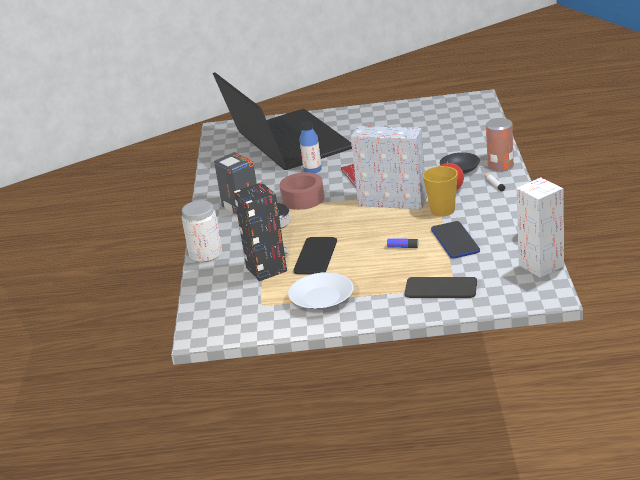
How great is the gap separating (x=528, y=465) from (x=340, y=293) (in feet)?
3.26

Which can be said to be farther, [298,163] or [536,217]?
[298,163]

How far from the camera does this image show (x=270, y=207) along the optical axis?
2.62m

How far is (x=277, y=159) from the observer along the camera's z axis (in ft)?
10.36

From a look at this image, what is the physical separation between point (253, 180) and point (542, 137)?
2344mm

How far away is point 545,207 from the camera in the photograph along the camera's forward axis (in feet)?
8.17

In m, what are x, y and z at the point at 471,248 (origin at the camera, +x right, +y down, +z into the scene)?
(0.342, 0.019, 2.688)

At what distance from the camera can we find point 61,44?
506.1cm

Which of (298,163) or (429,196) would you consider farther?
(298,163)

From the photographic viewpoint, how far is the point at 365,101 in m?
5.53

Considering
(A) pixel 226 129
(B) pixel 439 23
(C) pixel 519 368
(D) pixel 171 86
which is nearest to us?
(A) pixel 226 129

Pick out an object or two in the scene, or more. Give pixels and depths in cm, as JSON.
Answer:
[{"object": "box", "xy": [260, 231], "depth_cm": 262.9}]

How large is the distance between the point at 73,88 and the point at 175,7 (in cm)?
57.5

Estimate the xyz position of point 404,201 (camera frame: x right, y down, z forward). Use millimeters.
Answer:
(205, -93, 2889)

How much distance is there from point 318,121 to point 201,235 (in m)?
0.76

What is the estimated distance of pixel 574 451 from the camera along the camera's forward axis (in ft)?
10.81

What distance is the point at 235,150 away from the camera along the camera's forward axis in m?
3.30

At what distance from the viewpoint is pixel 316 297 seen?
102.05 inches
